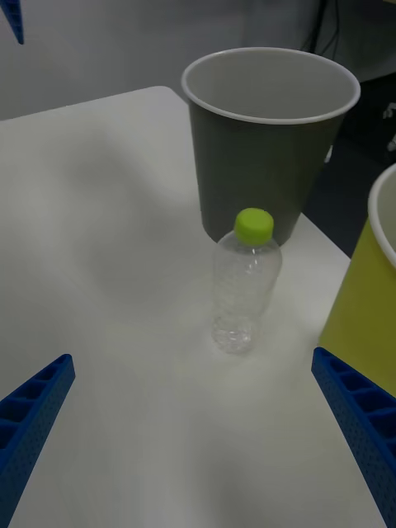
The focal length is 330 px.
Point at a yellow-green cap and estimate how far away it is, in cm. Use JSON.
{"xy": [252, 226], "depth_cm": 26.2}
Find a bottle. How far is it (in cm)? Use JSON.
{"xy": [247, 268], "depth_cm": 27.9}
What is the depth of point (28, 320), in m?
0.43
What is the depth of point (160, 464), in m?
0.33
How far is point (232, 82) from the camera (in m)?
0.47
